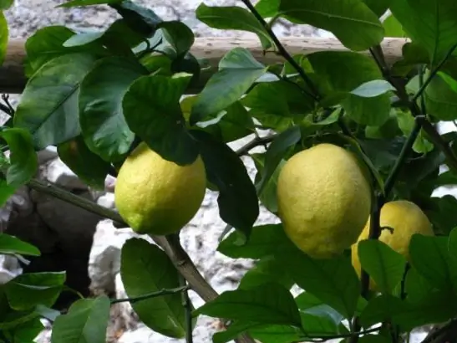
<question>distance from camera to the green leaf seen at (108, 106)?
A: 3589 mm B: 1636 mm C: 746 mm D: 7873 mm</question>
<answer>C</answer>
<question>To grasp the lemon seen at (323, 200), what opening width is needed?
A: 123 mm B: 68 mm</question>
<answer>B</answer>
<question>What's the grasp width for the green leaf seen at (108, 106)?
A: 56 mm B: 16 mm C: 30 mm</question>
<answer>A</answer>
